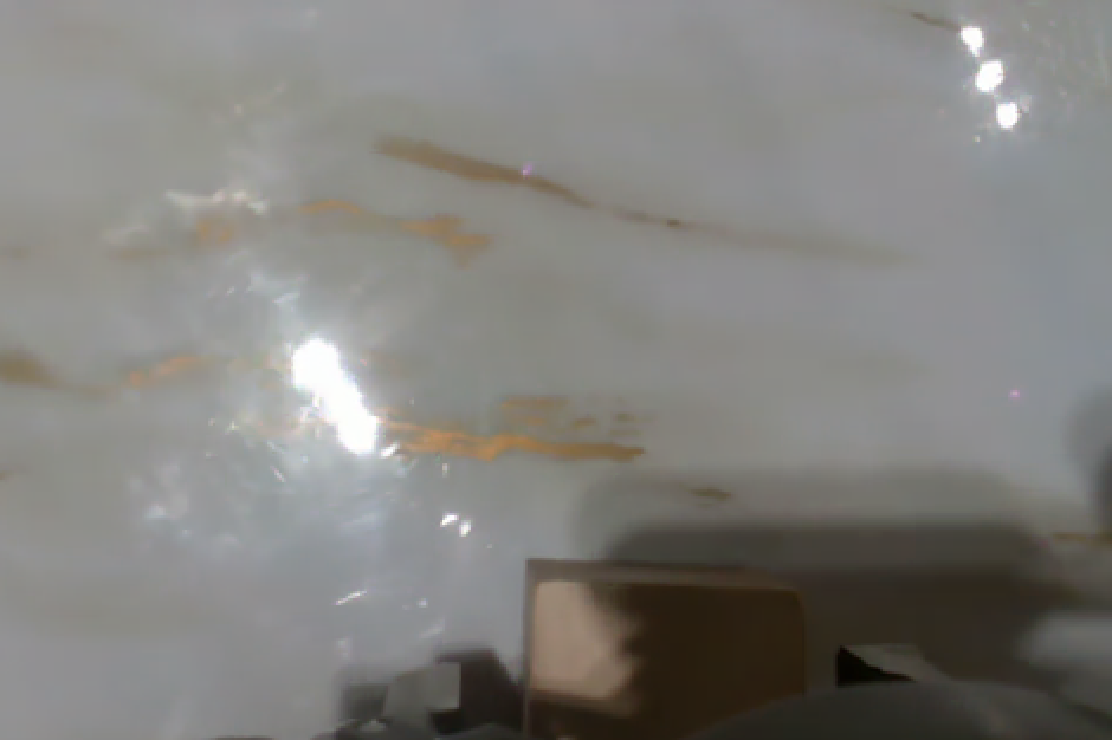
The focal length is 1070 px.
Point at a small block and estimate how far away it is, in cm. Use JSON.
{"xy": [666, 658], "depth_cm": 18.1}
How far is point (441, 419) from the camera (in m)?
0.24
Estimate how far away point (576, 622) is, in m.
0.18
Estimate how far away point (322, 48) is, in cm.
24.6
